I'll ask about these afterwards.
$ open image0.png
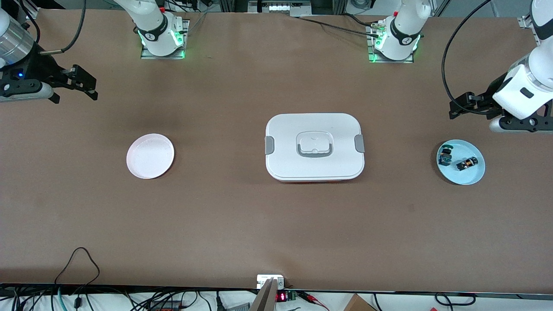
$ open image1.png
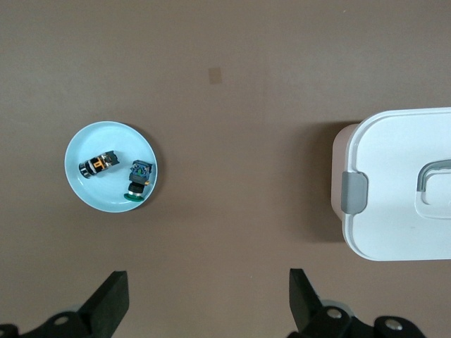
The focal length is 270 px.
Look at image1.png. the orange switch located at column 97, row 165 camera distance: 520 millimeters
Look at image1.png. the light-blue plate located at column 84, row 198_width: 184 millimeters
